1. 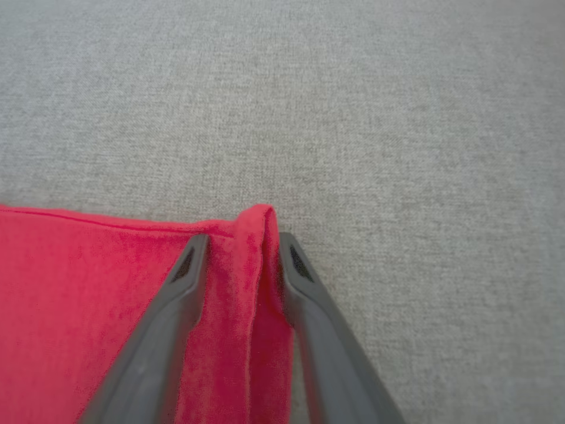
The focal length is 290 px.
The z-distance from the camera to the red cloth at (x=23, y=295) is 9 centimetres.
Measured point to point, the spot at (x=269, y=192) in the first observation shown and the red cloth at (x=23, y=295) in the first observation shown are 9 centimetres apart.
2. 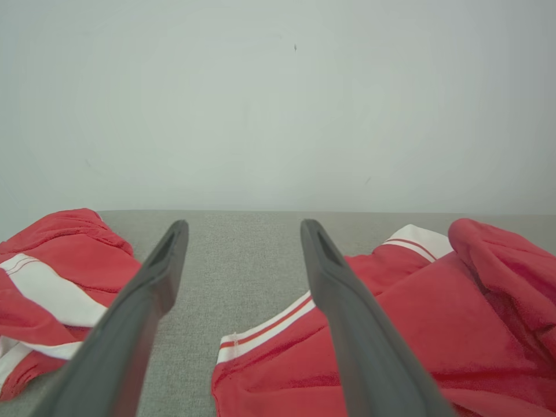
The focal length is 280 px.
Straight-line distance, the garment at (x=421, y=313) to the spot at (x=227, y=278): 17 centimetres.
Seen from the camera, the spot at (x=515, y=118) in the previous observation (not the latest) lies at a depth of 13 centimetres.
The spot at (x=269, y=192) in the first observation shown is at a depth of 11 centimetres.
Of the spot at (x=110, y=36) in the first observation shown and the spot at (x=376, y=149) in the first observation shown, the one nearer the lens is the spot at (x=376, y=149) in the first observation shown.
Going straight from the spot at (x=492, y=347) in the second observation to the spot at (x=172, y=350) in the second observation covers 24 centimetres.
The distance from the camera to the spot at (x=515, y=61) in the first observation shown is 15 centimetres.
